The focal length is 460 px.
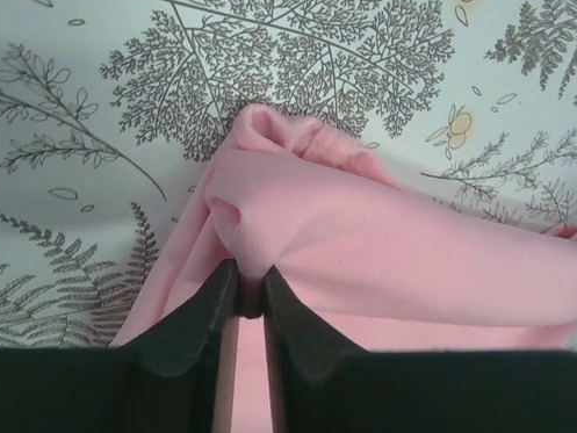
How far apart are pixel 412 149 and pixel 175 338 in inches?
5.40

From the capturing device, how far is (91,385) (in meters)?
0.033

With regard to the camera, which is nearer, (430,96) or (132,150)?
(132,150)

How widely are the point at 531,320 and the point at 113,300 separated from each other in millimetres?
198

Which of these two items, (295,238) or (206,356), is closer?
(206,356)

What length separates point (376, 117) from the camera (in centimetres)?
17.3

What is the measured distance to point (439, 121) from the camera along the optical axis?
186mm

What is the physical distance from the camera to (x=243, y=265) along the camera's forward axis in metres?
0.139

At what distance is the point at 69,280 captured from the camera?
0.160m

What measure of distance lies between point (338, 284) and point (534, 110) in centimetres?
12.0

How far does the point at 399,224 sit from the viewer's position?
0.165 metres

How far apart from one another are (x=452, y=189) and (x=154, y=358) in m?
0.174

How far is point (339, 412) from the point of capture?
0.135ft

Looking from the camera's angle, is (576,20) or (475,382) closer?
(475,382)

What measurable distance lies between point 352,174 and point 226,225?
1.88 inches

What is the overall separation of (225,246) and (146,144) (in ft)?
0.136

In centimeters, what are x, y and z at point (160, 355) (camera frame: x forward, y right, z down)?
(7.3, -2.1, 2.3)

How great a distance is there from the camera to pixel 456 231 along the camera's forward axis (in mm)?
187

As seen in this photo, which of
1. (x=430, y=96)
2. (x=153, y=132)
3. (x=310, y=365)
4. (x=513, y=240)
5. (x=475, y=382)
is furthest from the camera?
(x=513, y=240)

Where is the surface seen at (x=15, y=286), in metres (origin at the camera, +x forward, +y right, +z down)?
(0.153, -0.096, 0.025)

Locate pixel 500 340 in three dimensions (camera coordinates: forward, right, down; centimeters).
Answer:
(26.7, 12.0, 7.1)

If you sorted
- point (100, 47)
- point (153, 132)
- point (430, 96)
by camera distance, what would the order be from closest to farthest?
point (100, 47) → point (153, 132) → point (430, 96)

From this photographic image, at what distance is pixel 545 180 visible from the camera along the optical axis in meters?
0.236
